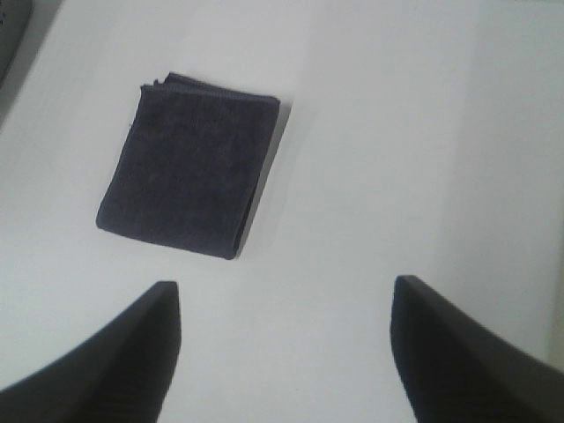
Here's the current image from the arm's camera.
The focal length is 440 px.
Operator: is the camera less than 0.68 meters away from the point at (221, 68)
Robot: yes
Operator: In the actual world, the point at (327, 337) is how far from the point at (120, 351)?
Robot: About 30.3 centimeters, straight-line.
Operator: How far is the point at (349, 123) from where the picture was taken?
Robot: It's roughly 41.2 centimeters from the lens.
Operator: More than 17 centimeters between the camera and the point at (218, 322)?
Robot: yes
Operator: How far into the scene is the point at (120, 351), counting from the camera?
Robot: 8.1 centimeters or so.
